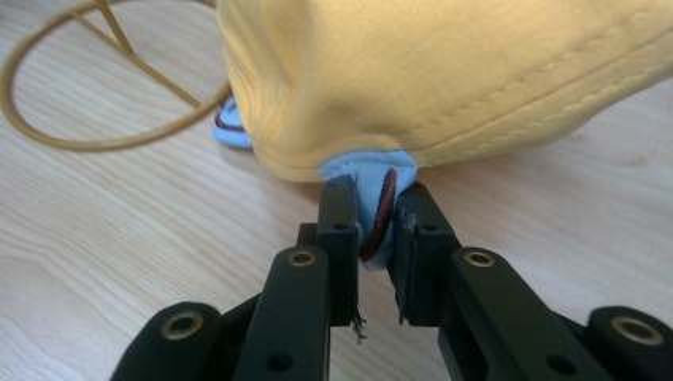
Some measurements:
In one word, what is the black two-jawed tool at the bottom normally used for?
Gripping
Tell me the distance between the camera and the spot at pixel column 445, row 72. Report lengths in centimeters. Answer in a sentence.
The camera is 10.0 centimeters from the spot at pixel column 445, row 72.
Taking 50 centimeters as the threshold, is point column 521, row 173 beyond it from the camera? (Y/N)
N.
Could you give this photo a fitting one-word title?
Pinched
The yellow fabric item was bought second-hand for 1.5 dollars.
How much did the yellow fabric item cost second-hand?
It cost 1.5 dollars.
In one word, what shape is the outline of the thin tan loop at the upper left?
Oval
Roughly how far is the spot at pixel column 445, row 72 from point column 207, row 124 in the actual scene (centimeters)? Tell me briefly.
Around 15.4 centimeters, point to point.
